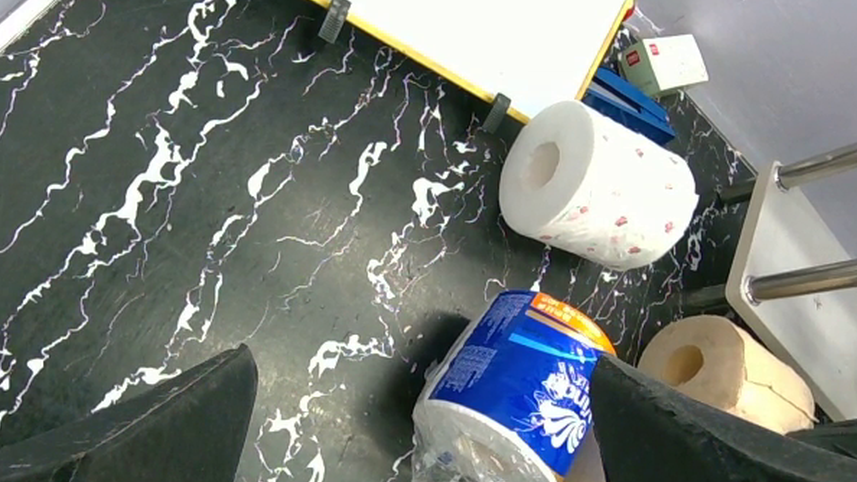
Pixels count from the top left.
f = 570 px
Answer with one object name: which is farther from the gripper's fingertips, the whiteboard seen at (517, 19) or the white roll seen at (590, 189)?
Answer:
the whiteboard
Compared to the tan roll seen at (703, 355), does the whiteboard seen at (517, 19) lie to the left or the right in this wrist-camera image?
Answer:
left
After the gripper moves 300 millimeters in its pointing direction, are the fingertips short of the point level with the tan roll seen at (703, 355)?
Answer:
nope
